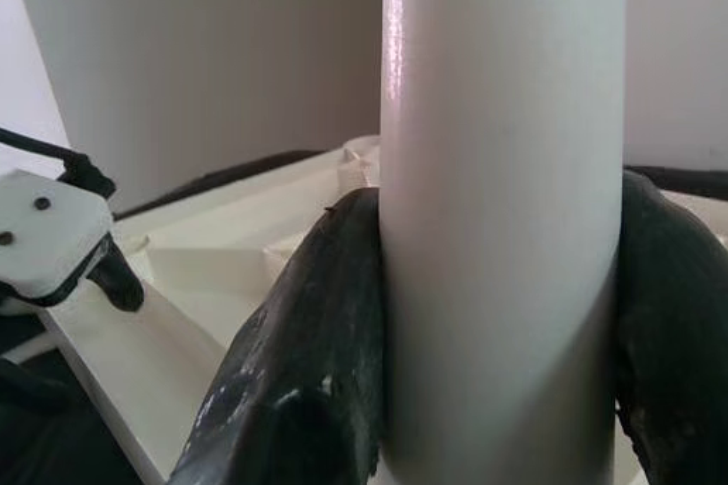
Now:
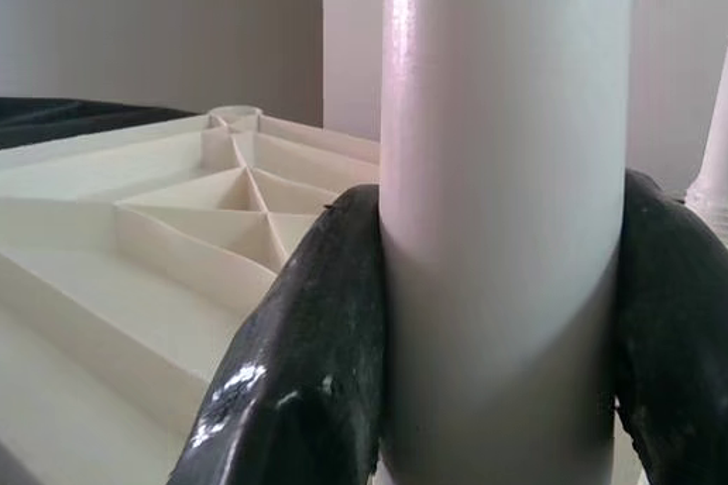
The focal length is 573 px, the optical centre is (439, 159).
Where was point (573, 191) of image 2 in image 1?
moved
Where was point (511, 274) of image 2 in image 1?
moved
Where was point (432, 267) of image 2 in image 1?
moved
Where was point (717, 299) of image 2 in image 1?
on the gripper
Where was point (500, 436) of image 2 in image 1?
moved
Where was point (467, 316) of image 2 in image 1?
moved
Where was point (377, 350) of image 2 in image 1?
on the gripper
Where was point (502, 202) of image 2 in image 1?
moved
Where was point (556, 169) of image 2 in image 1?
moved
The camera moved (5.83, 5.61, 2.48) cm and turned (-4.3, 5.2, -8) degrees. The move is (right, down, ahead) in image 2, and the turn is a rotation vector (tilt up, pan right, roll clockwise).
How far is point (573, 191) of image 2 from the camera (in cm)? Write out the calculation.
In image 1: it moved, so can't triangulate
Depth by eye ≈ 6.6 cm
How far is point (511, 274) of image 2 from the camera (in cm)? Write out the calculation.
In image 1: it moved, so can't triangulate
Depth by eye ≈ 6.5 cm
